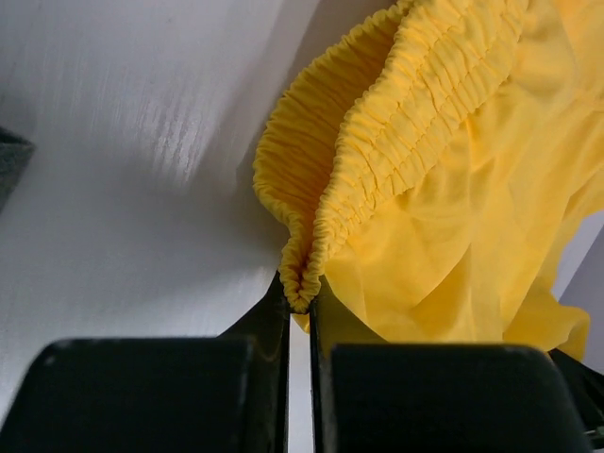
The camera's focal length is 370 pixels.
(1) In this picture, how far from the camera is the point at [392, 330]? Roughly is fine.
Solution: 20 centimetres
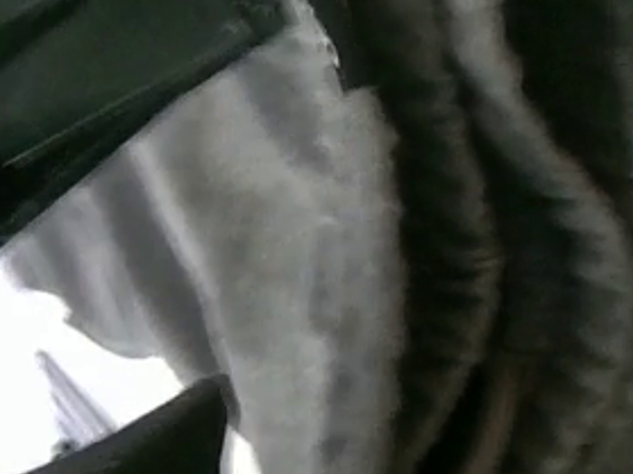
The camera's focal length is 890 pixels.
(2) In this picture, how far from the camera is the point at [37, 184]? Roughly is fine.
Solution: 17 centimetres
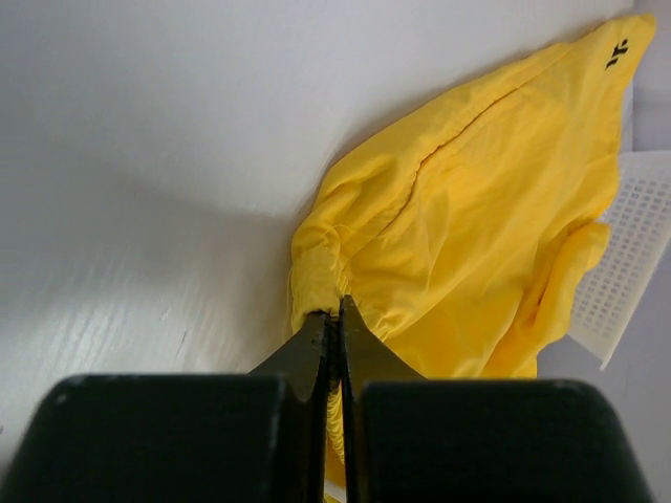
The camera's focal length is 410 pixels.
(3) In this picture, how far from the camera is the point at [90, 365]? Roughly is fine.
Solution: 13 centimetres
